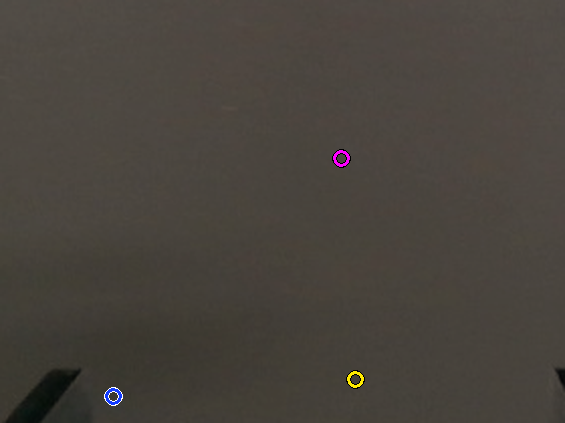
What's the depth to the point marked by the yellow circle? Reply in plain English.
Looks like 61.0cm.
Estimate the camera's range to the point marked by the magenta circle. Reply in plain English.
Maybe 57.0cm.
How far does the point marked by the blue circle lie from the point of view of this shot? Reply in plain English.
Its depth is about 62.4cm.
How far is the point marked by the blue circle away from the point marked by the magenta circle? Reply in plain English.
That's roughly 25.2cm.
